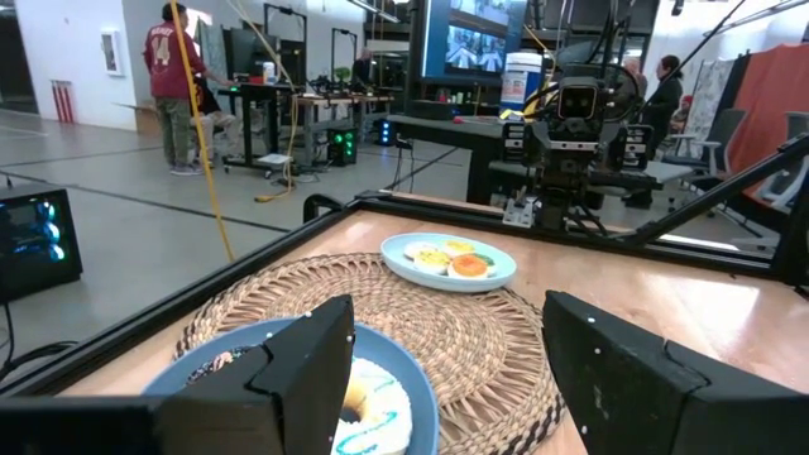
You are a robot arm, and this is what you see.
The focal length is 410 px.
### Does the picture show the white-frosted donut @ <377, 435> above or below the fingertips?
below

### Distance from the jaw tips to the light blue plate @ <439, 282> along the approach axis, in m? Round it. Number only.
0.34

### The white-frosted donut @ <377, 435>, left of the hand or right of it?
left

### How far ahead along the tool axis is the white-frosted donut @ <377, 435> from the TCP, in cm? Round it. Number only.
9

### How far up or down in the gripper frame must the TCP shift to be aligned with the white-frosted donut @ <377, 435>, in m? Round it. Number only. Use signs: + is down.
0.14

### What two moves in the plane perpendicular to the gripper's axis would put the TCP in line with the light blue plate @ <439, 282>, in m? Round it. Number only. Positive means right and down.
0.03, 0.17

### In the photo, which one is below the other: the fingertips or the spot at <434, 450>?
the spot at <434, 450>

